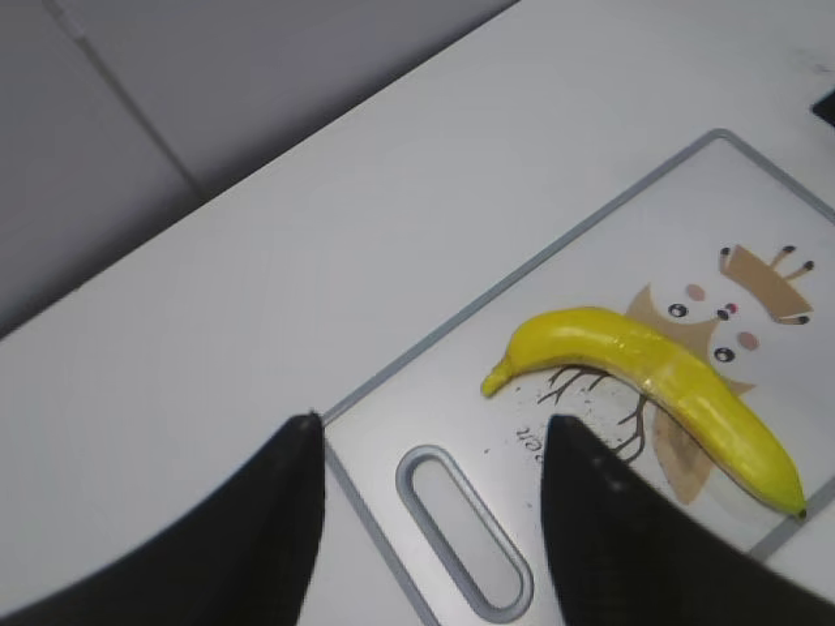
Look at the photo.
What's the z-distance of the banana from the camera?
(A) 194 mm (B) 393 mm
B
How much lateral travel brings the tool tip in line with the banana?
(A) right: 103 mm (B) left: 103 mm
A
